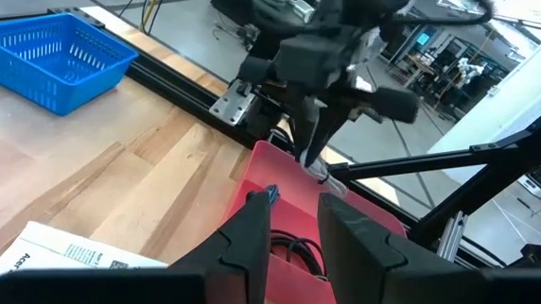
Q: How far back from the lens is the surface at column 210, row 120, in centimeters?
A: The estimated depth of the surface at column 210, row 120 from the camera is 52.6 cm.
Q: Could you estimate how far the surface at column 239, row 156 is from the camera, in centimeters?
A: The range from the camera to the surface at column 239, row 156 is 50.8 cm.
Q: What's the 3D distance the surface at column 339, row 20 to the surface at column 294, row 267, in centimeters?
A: The segment joining the surface at column 339, row 20 and the surface at column 294, row 267 has a length of 24.3 cm.
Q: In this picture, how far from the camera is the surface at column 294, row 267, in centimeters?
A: The camera is separated from the surface at column 294, row 267 by 30.5 cm.
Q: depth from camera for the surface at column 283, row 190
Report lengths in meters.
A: The surface at column 283, row 190 is at a depth of 0.480 m.
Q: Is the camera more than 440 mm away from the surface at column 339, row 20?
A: No
